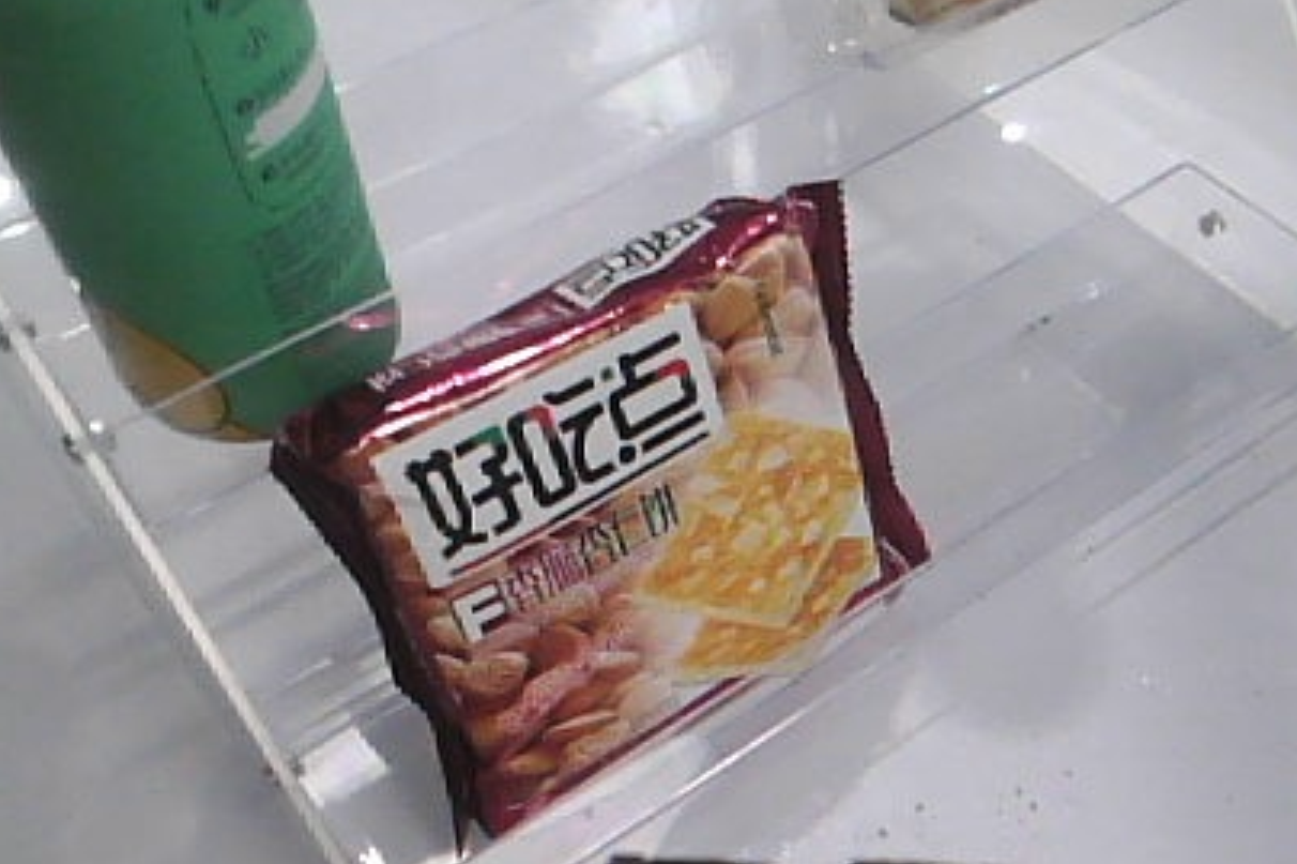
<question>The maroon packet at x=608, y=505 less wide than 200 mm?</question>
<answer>Yes.</answer>
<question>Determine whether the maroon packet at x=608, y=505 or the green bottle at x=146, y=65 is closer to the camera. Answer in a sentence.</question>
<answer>Of the maroon packet at x=608, y=505 and the green bottle at x=146, y=65, the lower depth value goes to the green bottle.</answer>
